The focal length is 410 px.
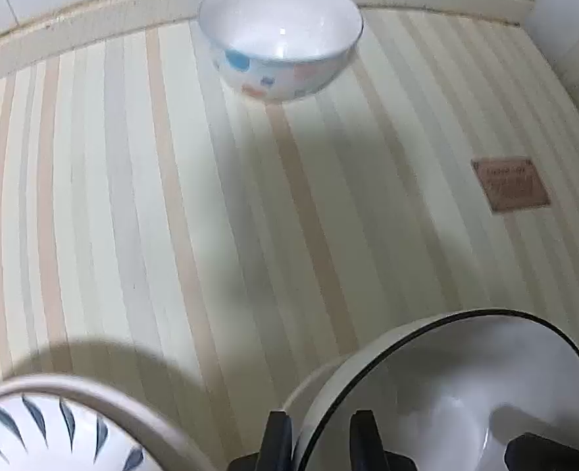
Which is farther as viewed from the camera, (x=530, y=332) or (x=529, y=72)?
(x=529, y=72)

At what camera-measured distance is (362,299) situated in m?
0.249

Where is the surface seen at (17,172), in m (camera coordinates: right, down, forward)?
(-0.209, -0.060, 0.260)

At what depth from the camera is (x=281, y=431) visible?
3.79 inches

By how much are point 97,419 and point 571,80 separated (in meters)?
0.584

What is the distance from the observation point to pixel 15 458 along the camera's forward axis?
0.166 metres

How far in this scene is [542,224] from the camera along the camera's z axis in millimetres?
295

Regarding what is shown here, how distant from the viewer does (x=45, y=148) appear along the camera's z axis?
0.270 m

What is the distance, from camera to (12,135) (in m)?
0.273

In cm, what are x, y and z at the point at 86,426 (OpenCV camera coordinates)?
(-10.4, 8.9, 16.8)

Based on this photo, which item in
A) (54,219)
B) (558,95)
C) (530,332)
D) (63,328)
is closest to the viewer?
(530,332)

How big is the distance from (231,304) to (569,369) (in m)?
0.185

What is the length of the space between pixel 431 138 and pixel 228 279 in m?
0.196

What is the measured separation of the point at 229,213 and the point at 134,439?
0.150 m

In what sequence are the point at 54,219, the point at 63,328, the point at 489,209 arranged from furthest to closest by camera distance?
the point at 489,209, the point at 54,219, the point at 63,328

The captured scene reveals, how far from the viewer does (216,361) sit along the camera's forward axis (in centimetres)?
22.4

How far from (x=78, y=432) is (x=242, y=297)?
12.4 centimetres

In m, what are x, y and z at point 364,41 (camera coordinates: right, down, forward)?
(0.065, -0.186, 0.348)

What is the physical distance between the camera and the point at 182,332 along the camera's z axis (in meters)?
0.229

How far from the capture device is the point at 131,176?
266 mm

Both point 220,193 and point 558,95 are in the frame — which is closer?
point 220,193

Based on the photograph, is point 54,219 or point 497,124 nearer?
point 54,219

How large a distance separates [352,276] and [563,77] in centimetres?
42.3
